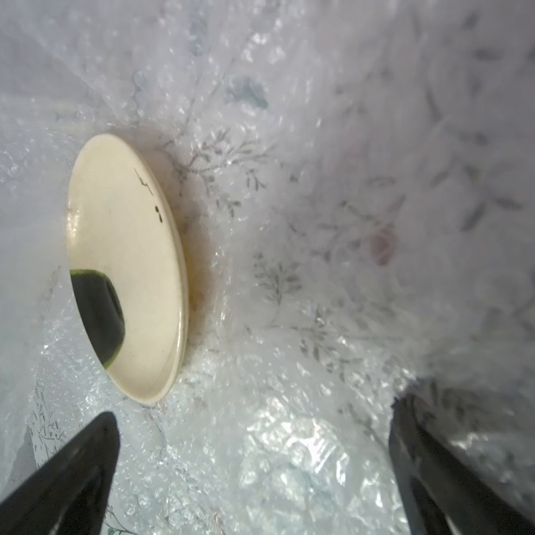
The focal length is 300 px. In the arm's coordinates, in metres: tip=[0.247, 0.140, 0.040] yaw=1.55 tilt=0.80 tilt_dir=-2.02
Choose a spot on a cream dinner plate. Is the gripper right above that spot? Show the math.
Cream dinner plate: at (126, 259)
Spot straight below the gripper: (313, 388)
Gap right in the image ≈ -0.138 m
Gap up in the image ≈ 0.034 m
Image right, in the arm's axes = (cos(yaw), sin(yaw)) = (cos(1.55), sin(1.55)) = (0.021, 1.000)
Image up, in the arm's axes = (-sin(yaw), cos(yaw)) = (-1.000, 0.021)
Move = gap right · image right + gap up · image up = -0.138 · (0.021, 1.000) + 0.034 · (-1.000, 0.021) = (-0.037, -0.137) m
New position = tip + move = (0.247, 0.140) + (-0.037, -0.137) = (0.210, 0.003) m
Distance to move = √((-0.037)² + (-0.137)²) = 0.142 m
Lined up (within 0.02 m)? 0.142 ≥ 0.02, so no
